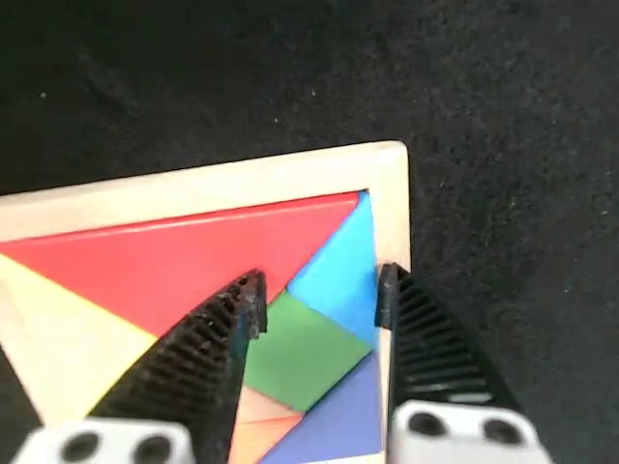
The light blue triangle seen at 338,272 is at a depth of 0.133 metres.
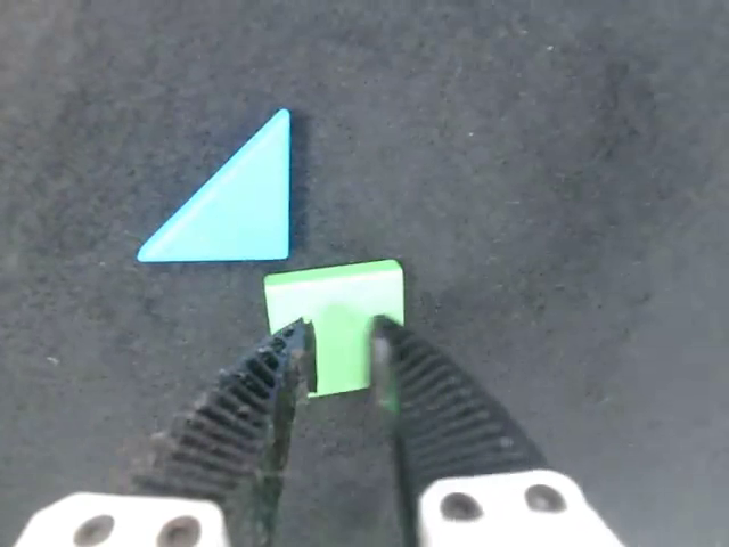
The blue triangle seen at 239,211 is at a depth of 0.121 metres.
